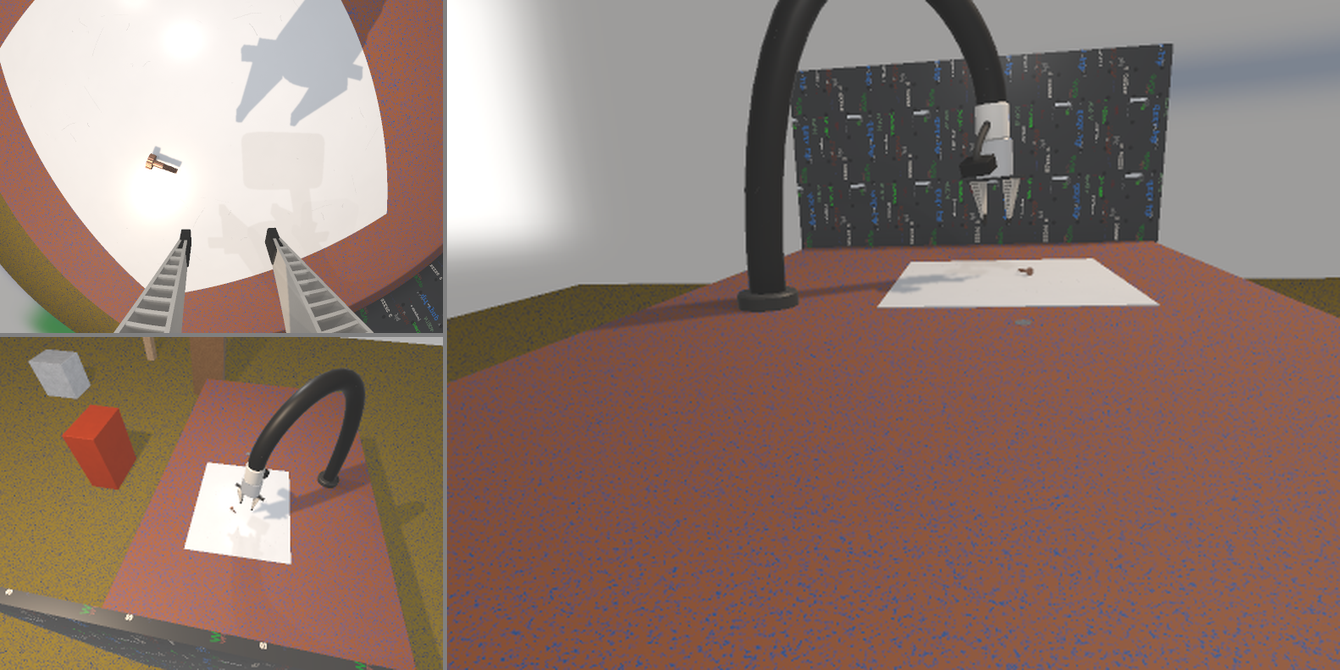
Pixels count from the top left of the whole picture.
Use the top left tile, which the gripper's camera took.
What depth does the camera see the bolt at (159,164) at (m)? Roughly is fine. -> 0.18m.
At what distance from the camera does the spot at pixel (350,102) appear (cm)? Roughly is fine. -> 17cm.
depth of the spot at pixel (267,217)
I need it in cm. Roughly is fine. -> 22cm.
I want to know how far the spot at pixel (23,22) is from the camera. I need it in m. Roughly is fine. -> 0.12m.
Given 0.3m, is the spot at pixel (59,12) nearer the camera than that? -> Yes.
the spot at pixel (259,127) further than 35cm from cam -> No.
